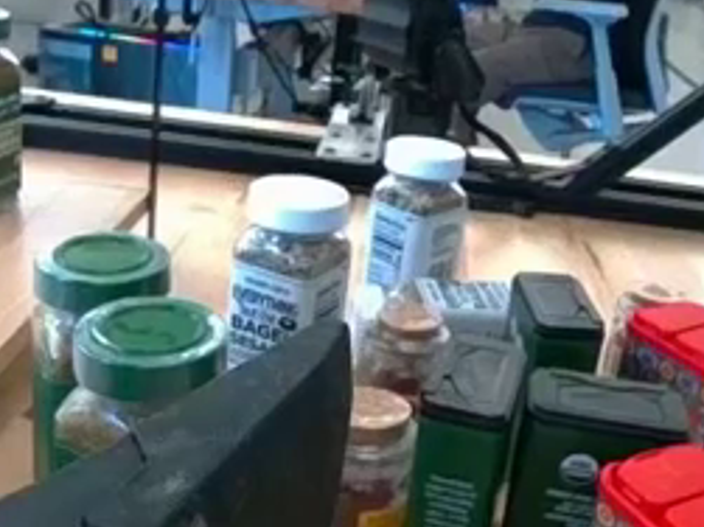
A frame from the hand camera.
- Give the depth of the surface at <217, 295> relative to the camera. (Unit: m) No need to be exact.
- 0.56 m
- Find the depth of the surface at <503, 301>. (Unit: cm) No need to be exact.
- 48 cm
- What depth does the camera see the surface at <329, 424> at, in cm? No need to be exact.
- 10 cm
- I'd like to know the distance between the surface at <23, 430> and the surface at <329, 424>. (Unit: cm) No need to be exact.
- 35 cm
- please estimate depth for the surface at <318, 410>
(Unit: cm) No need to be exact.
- 9 cm
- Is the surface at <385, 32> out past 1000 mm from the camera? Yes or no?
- no
